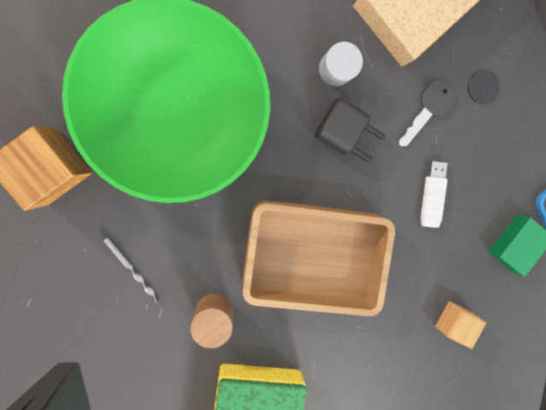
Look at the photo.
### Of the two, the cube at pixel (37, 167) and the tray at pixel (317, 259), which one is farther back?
The more distant is the tray.

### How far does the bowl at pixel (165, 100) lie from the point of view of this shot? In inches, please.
Approximately 12.3 inches.

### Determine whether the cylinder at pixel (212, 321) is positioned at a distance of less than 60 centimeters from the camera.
Yes.

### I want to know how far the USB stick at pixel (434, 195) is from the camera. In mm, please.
331 millimeters.

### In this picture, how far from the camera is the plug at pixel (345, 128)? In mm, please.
About 303 millimeters from the camera.

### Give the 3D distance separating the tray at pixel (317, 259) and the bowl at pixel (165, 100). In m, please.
Close to 0.158 meters.

